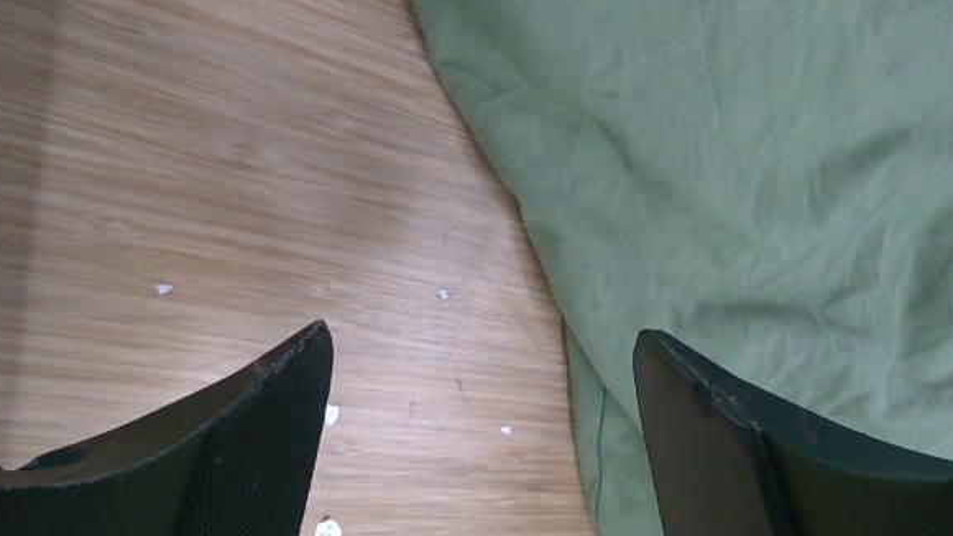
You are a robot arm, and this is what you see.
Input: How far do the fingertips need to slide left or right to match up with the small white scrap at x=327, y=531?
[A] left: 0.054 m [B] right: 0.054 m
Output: A
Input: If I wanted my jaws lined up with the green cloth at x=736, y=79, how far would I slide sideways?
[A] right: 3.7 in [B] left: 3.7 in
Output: A
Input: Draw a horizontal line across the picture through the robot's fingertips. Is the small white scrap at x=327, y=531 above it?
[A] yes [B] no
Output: B
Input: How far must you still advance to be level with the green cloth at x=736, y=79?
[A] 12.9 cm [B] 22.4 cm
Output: A
